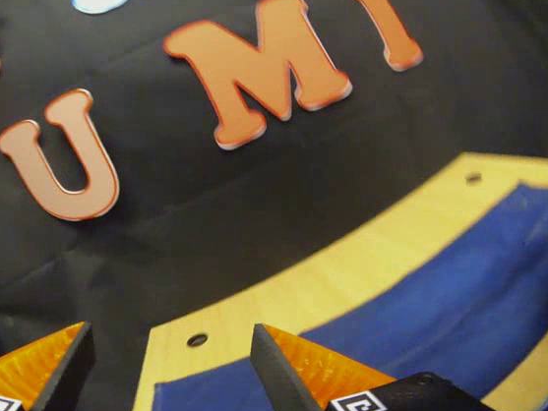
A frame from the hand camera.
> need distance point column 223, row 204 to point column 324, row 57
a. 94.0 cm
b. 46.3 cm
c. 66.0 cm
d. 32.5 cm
b
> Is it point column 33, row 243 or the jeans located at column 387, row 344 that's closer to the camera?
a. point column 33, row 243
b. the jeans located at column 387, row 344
b
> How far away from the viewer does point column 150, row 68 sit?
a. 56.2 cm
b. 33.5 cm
a
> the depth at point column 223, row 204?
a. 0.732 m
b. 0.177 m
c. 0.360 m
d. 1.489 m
a
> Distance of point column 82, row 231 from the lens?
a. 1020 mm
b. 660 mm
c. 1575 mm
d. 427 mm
b
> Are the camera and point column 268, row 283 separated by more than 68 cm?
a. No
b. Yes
b
